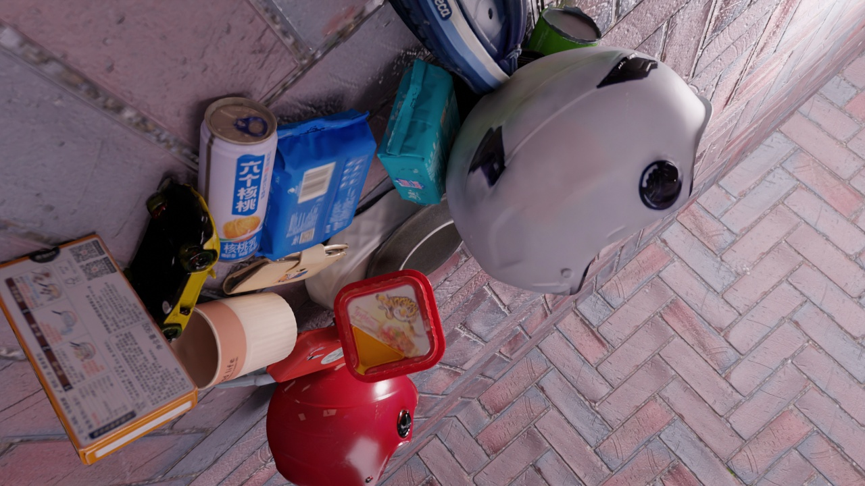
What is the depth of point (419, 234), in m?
0.755
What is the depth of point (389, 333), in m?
0.685
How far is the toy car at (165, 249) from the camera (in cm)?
49.1
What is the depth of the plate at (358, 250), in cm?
78.4
